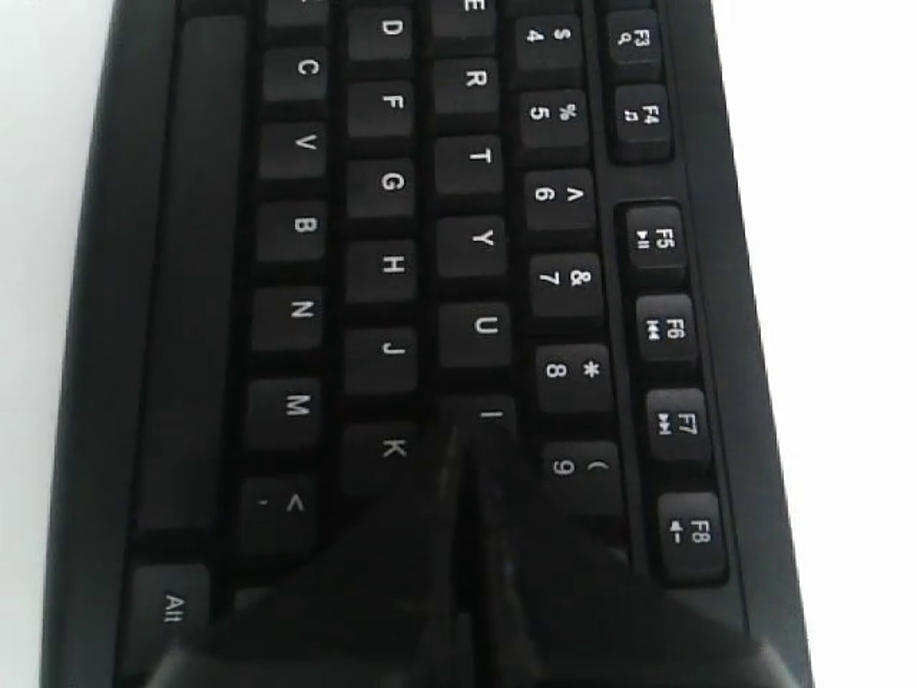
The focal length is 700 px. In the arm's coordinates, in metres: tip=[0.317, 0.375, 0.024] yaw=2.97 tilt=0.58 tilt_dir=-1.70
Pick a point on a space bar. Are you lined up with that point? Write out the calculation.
Space bar: at (189, 336)
Going straight down, the gripper lands at: (466, 510)
Gap right in the picture ≈ -0.057 m
Gap up in the picture ≈ 0.034 m
Picture right, in the arm's axes = (cos(yaw), sin(yaw)) = (cos(2.97), sin(2.97)) = (-0.985, 0.171)
Picture up, in the arm's axes = (-sin(yaw), cos(yaw)) = (-0.171, -0.985)
Move = gap right × picture right + gap up × picture up = -0.057 × (-0.985, 0.171) + 0.034 × (-0.171, -0.985) = (0.050, -0.043) m
Target = tip + move = (0.317, 0.375) + (0.050, -0.043) = (0.367, 0.332) m
Distance to move = √(0.050² + (-0.043)²) = 0.066 m
Lined up (within 0.02 m)? 0.066 ≥ 0.02, so no
